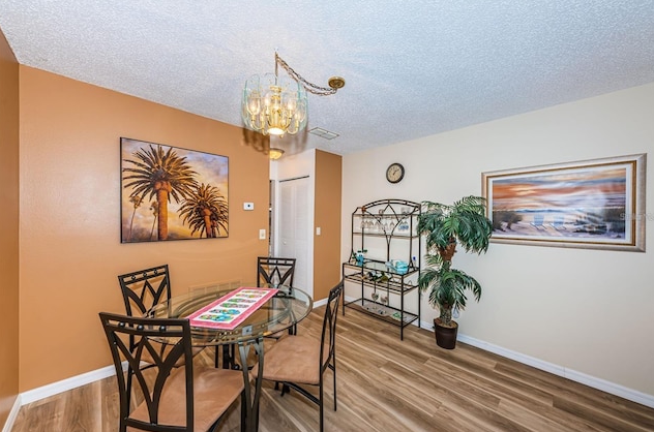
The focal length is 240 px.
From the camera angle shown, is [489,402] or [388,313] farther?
[388,313]

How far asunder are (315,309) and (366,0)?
12.1ft

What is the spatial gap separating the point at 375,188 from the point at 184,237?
272cm

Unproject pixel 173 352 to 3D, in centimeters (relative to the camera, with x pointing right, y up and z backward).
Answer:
(-75, -67, -119)

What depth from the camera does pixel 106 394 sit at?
2017 mm

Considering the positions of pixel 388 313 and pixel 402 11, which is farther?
pixel 388 313

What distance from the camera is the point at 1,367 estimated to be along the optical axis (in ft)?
5.17

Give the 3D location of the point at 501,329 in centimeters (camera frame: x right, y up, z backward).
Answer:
(191, -124, -265)

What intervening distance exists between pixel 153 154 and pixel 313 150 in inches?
86.8

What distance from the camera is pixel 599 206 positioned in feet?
7.02

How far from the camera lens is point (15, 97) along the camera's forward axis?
1.78 m

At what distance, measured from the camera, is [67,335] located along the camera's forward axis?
6.71ft

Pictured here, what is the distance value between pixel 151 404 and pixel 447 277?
8.55 ft

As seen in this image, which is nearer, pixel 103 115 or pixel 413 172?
pixel 103 115

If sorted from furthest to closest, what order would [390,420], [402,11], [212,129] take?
[212,129] > [390,420] > [402,11]

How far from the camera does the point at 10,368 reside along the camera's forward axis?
1.72m

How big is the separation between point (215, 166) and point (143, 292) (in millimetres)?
1467

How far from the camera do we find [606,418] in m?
1.81

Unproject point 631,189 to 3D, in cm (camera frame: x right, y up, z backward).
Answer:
(254, 22, -201)

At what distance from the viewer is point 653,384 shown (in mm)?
1910

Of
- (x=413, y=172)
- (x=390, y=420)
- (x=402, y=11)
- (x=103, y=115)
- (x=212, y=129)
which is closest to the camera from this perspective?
(x=402, y=11)

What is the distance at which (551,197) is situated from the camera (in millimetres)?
2376

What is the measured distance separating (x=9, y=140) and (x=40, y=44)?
26.9 inches
